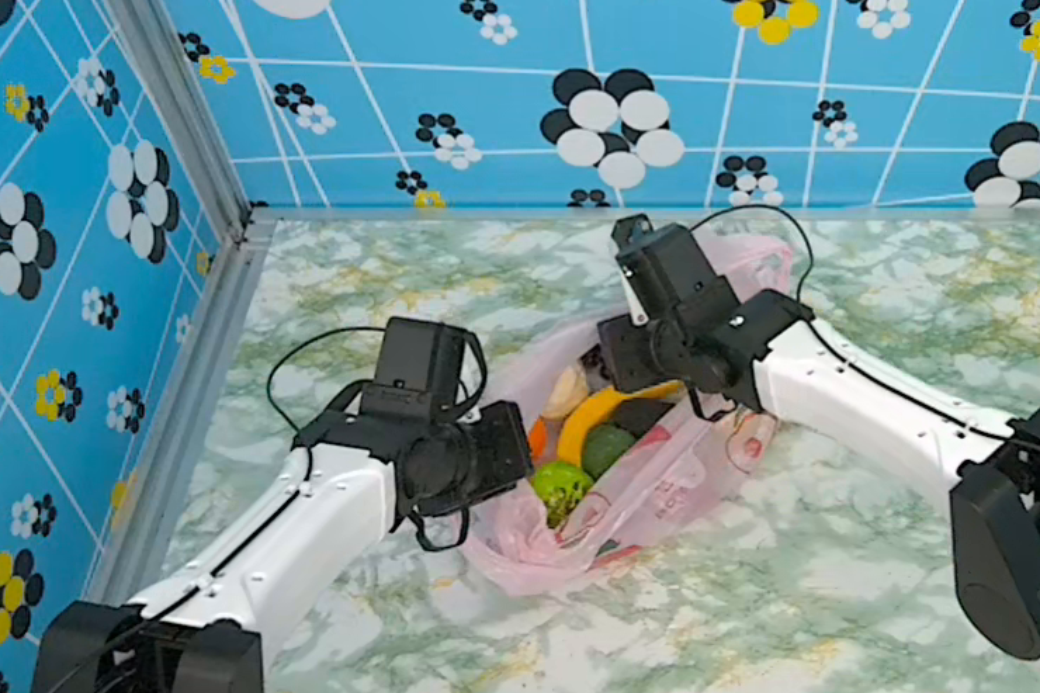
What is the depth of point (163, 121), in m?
1.115
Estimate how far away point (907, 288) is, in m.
1.160
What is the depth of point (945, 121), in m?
1.181
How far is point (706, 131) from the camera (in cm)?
118.9
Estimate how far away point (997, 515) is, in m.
0.572
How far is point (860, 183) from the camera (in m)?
1.241
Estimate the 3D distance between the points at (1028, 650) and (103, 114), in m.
0.937
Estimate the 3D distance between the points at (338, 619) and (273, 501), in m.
0.397
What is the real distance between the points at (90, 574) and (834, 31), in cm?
91.3
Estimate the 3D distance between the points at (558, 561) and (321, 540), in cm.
33.2
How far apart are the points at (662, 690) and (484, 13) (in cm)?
68.3
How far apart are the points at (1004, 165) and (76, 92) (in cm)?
98.0
